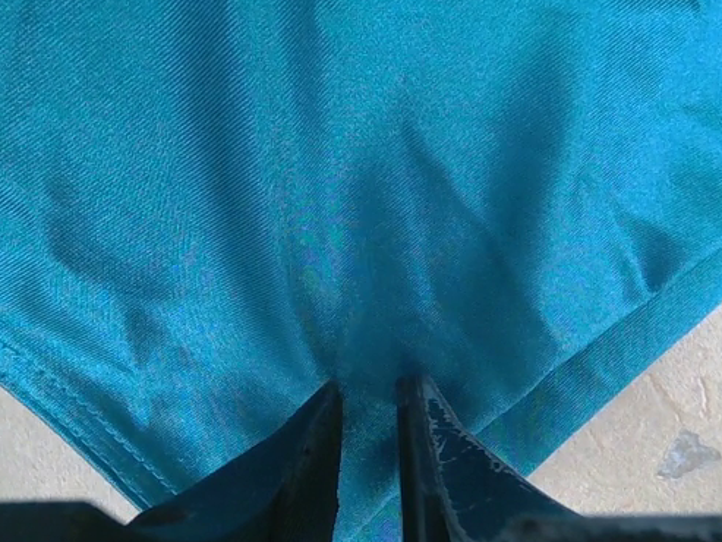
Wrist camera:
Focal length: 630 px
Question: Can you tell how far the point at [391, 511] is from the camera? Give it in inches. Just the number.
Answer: 6.2

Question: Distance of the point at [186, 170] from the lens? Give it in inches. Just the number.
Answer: 4.9

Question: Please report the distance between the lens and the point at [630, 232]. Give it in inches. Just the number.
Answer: 5.2

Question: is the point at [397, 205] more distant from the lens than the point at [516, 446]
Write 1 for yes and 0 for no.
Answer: 0

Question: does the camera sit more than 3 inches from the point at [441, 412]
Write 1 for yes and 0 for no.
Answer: 1

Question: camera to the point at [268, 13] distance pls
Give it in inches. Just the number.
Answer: 4.5

